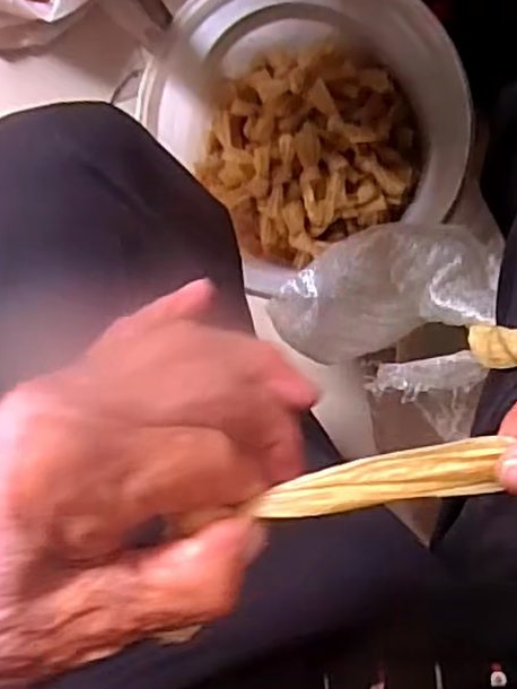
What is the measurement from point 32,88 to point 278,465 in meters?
0.695

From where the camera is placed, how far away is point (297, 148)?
664mm

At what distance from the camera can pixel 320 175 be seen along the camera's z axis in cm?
66.4

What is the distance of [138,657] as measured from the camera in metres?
0.349

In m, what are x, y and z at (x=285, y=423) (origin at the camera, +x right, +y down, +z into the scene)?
(0.008, 0.022, 0.217)

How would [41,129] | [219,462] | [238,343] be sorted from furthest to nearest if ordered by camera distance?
[41,129] → [238,343] → [219,462]

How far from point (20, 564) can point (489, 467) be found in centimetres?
12.1

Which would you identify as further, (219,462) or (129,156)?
(129,156)

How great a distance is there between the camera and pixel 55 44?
0.761 m

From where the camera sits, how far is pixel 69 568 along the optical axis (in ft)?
0.603

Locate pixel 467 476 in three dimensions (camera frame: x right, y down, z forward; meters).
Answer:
(0.057, 0.035, 0.203)

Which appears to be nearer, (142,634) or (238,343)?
(142,634)

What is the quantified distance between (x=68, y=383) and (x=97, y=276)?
0.177 m

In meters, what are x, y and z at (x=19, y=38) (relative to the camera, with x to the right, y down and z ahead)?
(-0.233, -0.298, 0.756)

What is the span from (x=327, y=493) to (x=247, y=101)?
0.549 meters

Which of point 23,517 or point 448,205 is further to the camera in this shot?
point 448,205

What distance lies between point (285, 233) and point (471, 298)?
0.844 feet

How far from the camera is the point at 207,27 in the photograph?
0.587m

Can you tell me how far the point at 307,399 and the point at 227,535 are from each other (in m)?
0.051

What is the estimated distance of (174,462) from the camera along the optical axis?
0.186m

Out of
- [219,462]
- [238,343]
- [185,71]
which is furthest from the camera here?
[185,71]

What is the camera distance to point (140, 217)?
1.237 feet

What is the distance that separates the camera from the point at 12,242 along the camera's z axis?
13.65 inches
